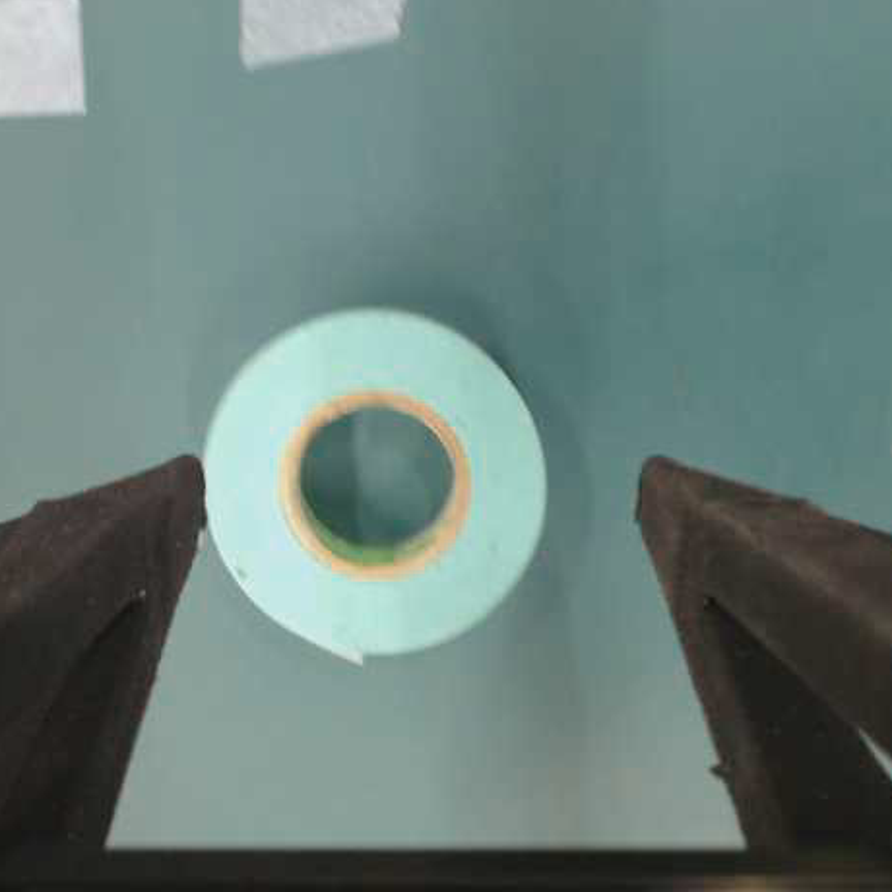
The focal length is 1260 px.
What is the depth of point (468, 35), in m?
0.196
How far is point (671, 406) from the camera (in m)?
0.203
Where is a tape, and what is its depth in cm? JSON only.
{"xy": [357, 600], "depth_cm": 19.8}
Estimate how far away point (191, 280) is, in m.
0.203
